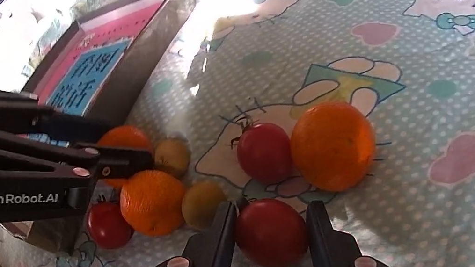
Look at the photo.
Input: Is the red fruit near (108, 227) lost if only the right half of the frame is kept?
Output: yes
Input: If I'm looking into the lens and want the red fruit near (108, 227) moved next to the orange near (332, 140), do I move it to my right or left?
Output: left
Input: If the image were displayed upside down on a monitor, which of the red tomato near (269, 231) or the orange near (332, 140) would a viewer see further up the screen?
Output: the red tomato
Input: If this picture were rotated 90 degrees counterclockwise, which of the orange near (332, 140) or the red tomato near (269, 231) would be further left?
Output: the orange
